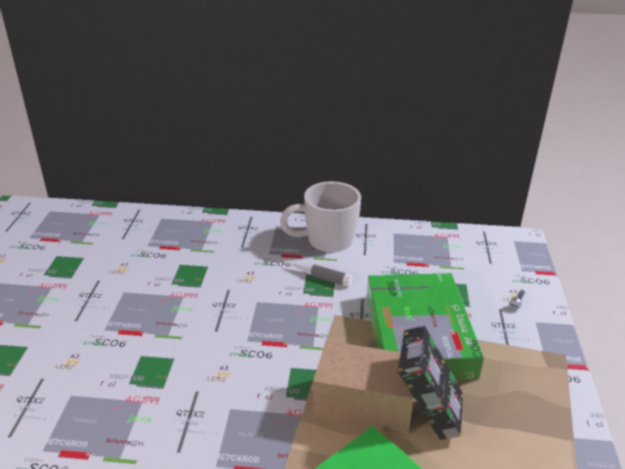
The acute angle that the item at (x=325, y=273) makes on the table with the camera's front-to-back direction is 66 deg.
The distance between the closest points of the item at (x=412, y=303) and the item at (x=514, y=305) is 6.9 centimeters.
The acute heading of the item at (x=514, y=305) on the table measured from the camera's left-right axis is 58 deg.
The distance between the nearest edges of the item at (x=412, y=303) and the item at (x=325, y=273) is 2.6 centimeters.
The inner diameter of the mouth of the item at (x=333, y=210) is 7.0 centimeters.
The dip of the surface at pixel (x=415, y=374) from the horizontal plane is 90 deg.
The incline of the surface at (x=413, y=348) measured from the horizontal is 30 deg.
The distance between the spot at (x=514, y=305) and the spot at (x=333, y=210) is 25.9 centimeters.
